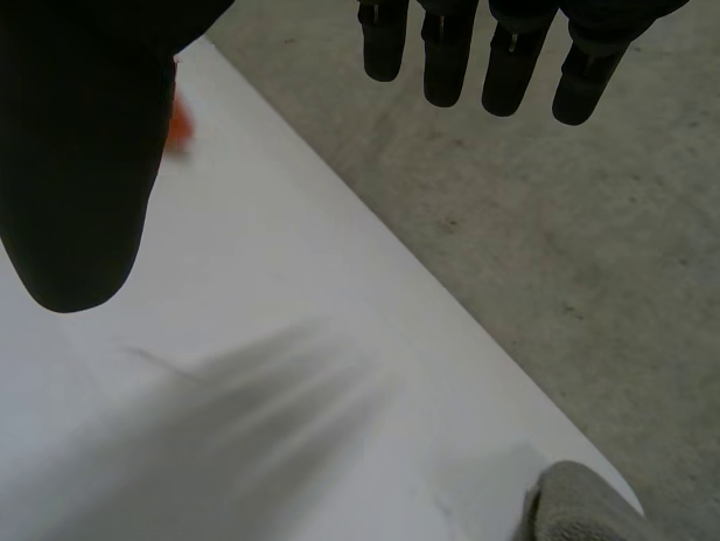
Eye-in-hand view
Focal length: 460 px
Q1. Estimate the camera's range to the folded grey cloth at <580, 507>.
A1. The camera is 12.1 inches from the folded grey cloth at <580, 507>.

Q2. Which one is more in the foreground, pixel <229, 402> or pixel <630, 163>?
A2. Pixel <229, 402>, I think.

Q3. What depth does the camera see pixel <230, 393> at?
A3. It's 10.6 inches away.

Q4. the camera and pixel <613, 292> less than 50 inches apart?
A4. Yes.

Q5. For this image, determine the depth of pixel <298, 210>.
A5. It's about 20.7 inches away.

Q6. am i right that pixel <546, 463> is further from camera than pixel <449, 306>
A6. No.

Q7. I want to know how far pixel <546, 463> is from the folded grey cloth at <580, 507>.
A7. I'd say 7.5 inches.

Q8. Please determine how far apart pixel <613, 292> and pixel <230, 393> are.
A8. Around 20.9 inches, point to point.

